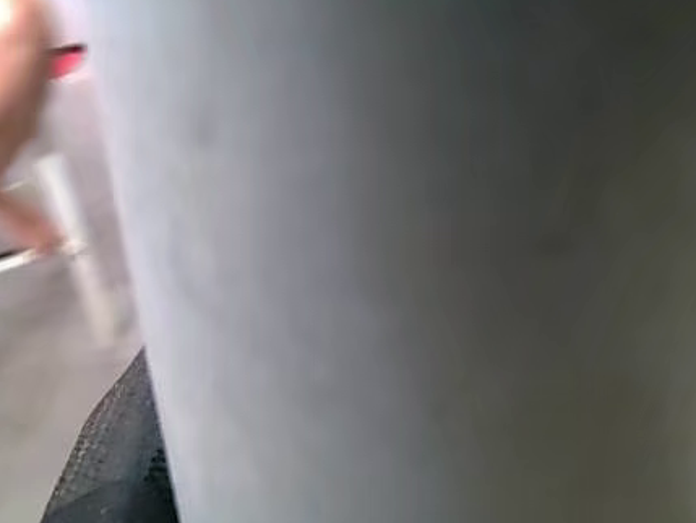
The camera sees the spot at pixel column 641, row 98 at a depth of 41 mm.
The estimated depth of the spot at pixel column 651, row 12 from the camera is 39 mm.
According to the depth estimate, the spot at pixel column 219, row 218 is 48 mm from the camera.
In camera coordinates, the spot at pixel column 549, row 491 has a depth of 55 mm.
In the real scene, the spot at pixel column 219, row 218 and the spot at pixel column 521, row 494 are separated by 33 mm, point to point.
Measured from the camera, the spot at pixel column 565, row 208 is 44 mm away.
